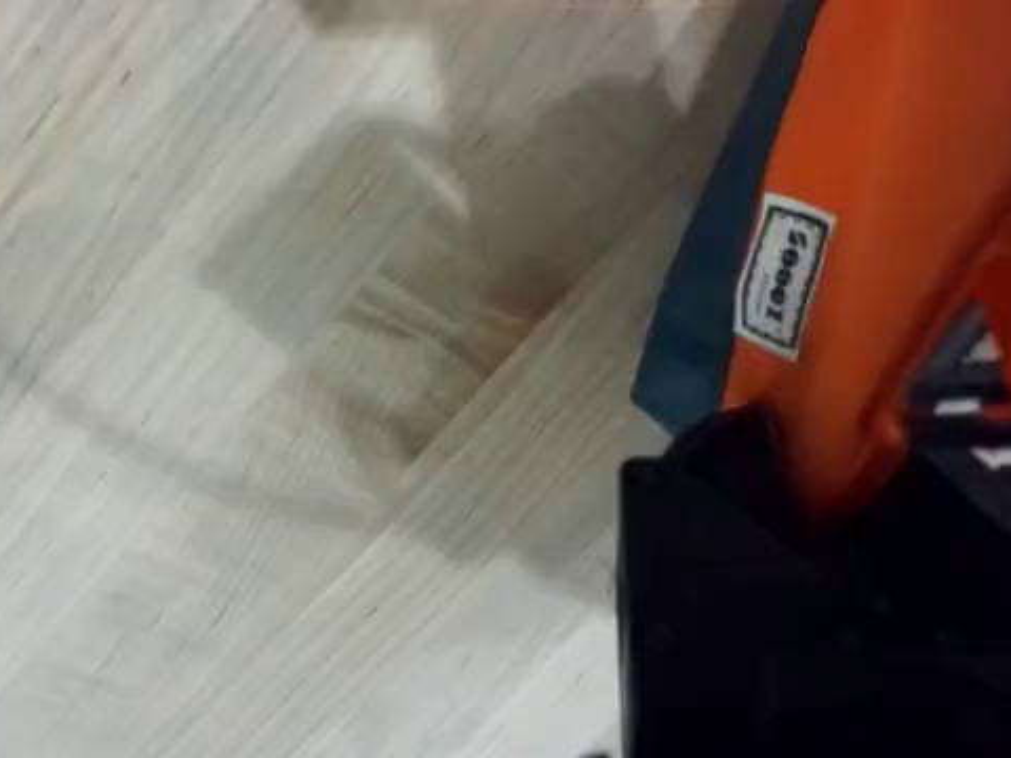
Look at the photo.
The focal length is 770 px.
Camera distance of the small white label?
151 millimetres
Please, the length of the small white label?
28 millimetres
